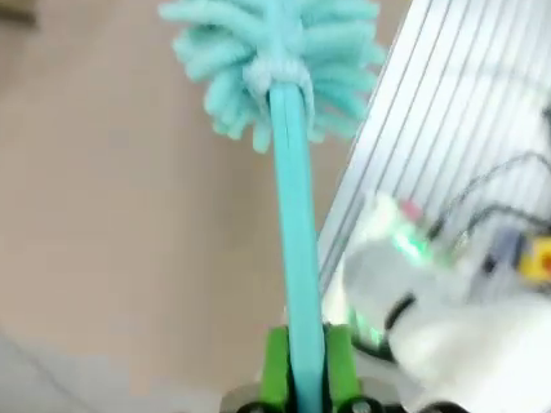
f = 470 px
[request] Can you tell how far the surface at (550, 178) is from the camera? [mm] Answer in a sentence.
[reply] The distance from the camera to the surface at (550, 178) is 717mm.
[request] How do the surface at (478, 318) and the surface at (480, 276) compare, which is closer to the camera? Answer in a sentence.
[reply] In the comparison between the surface at (478, 318) and the surface at (480, 276), the closer to the camera is the surface at (478, 318).
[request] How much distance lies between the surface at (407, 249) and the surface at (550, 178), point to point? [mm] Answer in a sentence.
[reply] The 3D distance between the surface at (407, 249) and the surface at (550, 178) comes to 321mm.
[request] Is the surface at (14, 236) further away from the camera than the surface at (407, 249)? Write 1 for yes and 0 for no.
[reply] 0
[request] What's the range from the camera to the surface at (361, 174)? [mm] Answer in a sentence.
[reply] The camera sees the surface at (361, 174) at a depth of 687mm.
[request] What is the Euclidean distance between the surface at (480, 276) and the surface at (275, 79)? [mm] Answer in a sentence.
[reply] The segment joining the surface at (480, 276) and the surface at (275, 79) has a length of 721mm.
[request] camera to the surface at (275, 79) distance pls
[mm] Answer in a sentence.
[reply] The camera is separated from the surface at (275, 79) by 130mm.
